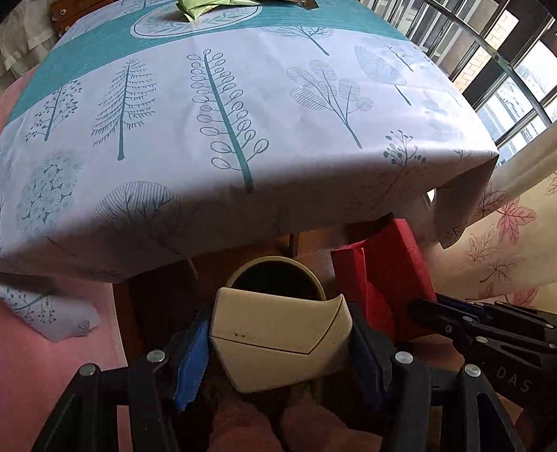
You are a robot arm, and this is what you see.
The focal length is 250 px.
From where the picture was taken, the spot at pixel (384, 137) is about 187 mm away.
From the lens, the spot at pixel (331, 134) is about 180 mm away.
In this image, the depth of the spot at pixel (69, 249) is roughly 152 mm.
